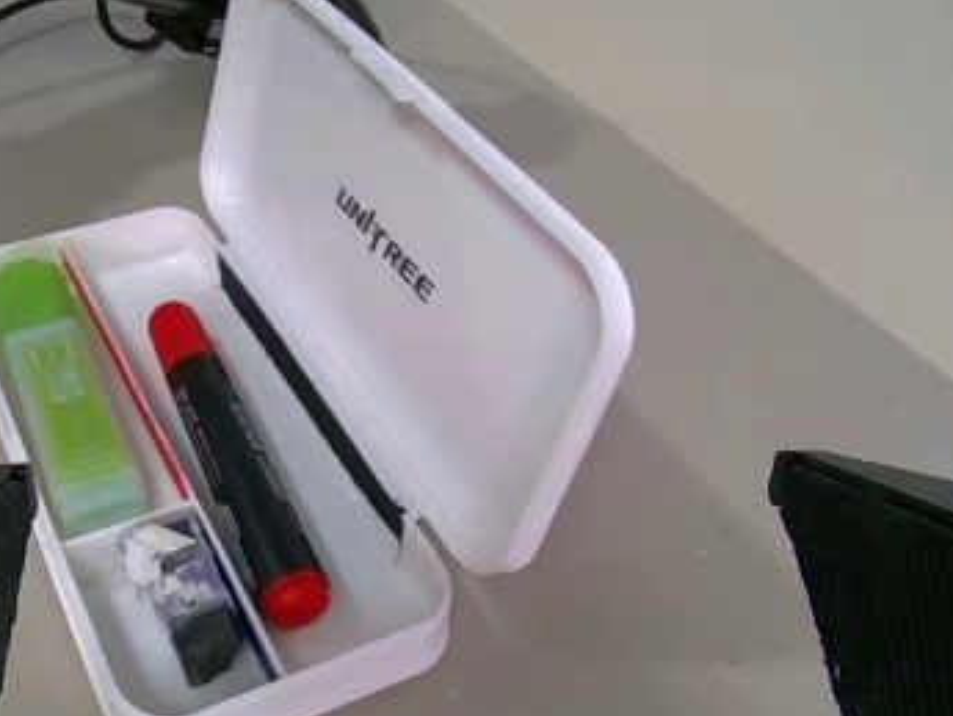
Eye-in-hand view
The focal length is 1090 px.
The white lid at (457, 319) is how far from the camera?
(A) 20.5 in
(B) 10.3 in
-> (B) 10.3 in
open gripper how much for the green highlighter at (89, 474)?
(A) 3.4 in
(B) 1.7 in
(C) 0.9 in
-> (C) 0.9 in
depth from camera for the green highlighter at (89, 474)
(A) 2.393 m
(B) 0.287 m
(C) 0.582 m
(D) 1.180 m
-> (B) 0.287 m
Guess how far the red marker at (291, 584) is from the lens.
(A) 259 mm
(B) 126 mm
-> (A) 259 mm
